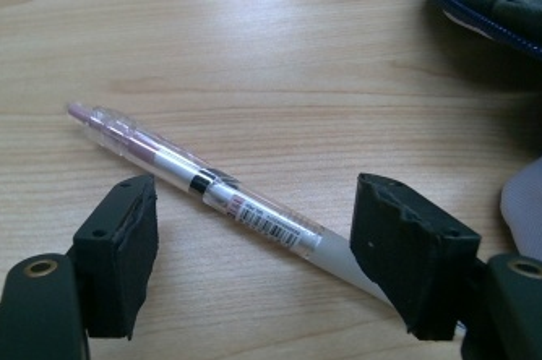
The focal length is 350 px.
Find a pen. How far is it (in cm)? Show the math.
Position in the image: (112, 128)
Edge pixels: (223, 211), (239, 181)
Size in pixels = √((239 - 223)² + (211 - 181)²) = 34 px
Physical size ≈ 1.1 cm
Distance from the camera = focal length × physical size / size in pixels = 350 × 1.1 / 34 = 11.3 cm
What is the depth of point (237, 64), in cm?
14.5
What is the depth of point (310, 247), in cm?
11.0
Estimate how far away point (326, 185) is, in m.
0.125
